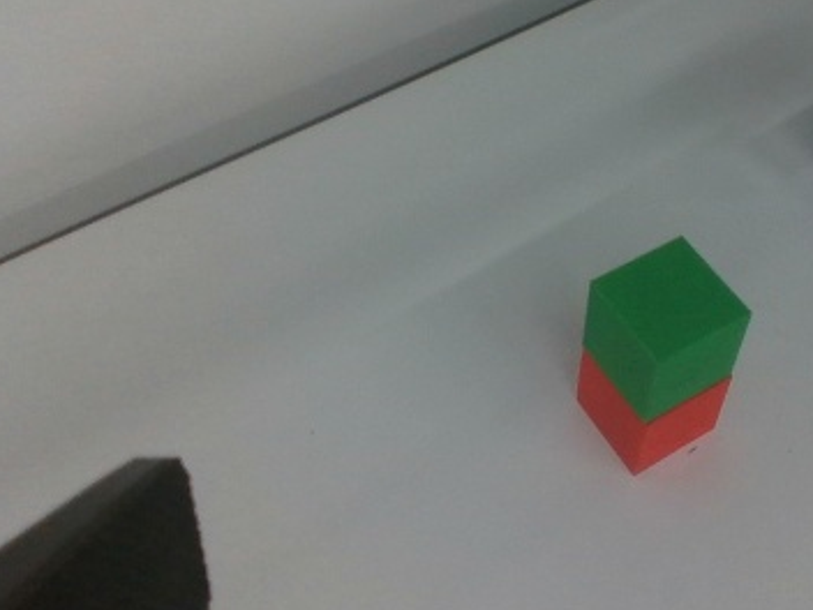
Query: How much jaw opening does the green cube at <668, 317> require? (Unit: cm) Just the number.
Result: 6.6
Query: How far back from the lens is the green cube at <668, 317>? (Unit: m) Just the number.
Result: 0.427
